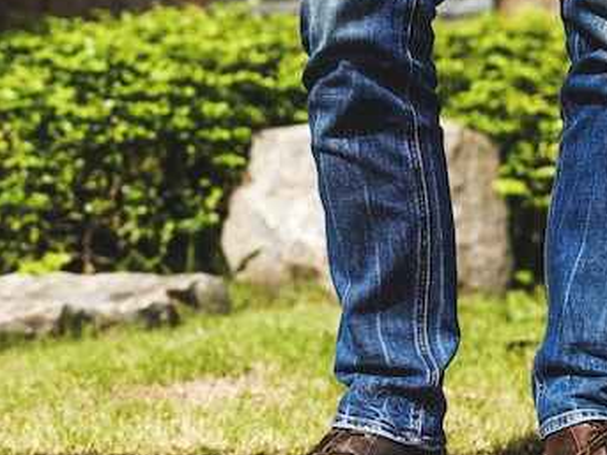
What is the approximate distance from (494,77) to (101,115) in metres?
1.61

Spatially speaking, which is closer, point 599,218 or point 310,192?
point 599,218

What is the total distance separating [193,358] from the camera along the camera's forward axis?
3707 millimetres

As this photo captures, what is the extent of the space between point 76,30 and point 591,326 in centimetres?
371

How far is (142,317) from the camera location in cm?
433

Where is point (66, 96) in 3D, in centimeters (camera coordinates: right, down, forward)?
(-91, -50, 491)

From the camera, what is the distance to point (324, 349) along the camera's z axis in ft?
12.6

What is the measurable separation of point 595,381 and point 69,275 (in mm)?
2977

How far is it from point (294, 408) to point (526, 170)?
2.33 metres

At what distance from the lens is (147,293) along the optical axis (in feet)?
14.6

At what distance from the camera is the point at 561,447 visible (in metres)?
2.02

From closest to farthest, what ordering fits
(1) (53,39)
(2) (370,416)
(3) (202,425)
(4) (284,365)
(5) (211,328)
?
1. (2) (370,416)
2. (3) (202,425)
3. (4) (284,365)
4. (5) (211,328)
5. (1) (53,39)

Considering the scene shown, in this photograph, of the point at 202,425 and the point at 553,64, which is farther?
the point at 553,64

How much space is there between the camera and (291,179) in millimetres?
5062

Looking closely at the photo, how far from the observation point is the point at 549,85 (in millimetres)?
5204

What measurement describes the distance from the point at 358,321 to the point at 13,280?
9.33 ft

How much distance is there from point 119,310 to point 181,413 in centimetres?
137

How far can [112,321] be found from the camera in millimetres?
4302

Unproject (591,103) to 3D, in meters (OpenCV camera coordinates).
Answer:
(0.45, -0.19, 2.07)

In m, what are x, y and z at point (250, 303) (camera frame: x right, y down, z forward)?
(-0.20, 0.29, 4.92)

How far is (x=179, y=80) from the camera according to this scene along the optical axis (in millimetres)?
5098

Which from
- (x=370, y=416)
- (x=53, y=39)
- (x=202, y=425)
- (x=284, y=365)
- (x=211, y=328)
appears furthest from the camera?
(x=53, y=39)
